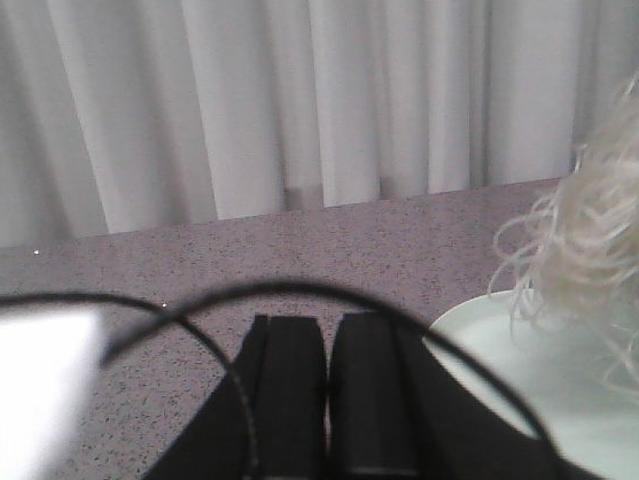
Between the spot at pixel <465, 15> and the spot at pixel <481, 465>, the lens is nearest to the spot at pixel <481, 465>.
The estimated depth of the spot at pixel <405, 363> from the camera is 94 mm.
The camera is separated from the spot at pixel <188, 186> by 709 mm.
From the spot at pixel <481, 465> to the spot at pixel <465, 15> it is 621 mm.
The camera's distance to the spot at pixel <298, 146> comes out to 694 mm.
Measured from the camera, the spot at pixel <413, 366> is 91 mm away.
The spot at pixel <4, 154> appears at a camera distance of 656 mm.
